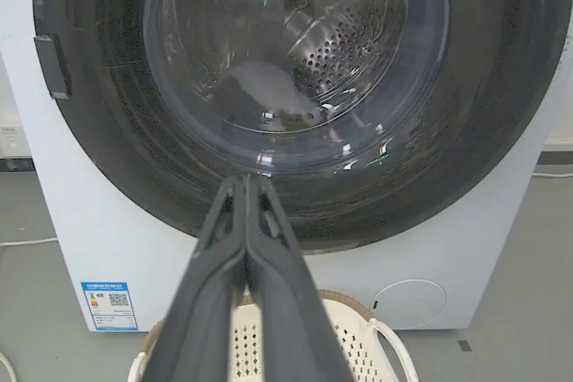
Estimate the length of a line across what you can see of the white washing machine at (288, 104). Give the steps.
True size ~ 59.5 cm
Opposite edges: (18, 104), (557, 104)
Apparent size = 557 - 18 = 539 px
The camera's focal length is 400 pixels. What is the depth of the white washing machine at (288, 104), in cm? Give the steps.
Distance from the camera = focal length * true size / apparent size = 400 * 59.5 / 539 = 44.2 cm
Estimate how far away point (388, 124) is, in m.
0.443
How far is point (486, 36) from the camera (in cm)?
36.6
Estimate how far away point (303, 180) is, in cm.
45.9
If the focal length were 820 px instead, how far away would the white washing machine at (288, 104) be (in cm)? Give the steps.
Distance from the camera = focal length * true size / apparent size = 820 * 59.5 / 539 = 90.5 cm
